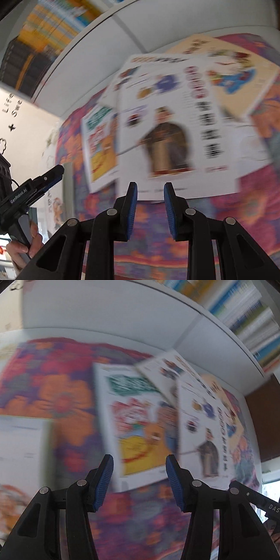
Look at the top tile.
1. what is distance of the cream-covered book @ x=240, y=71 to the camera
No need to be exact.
15 centimeters.
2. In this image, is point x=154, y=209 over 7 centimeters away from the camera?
Yep.
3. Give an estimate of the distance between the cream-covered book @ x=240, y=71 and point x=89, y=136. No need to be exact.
35 centimeters.
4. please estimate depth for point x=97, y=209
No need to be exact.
23 centimeters.
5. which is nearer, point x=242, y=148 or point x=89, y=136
Point x=242, y=148.
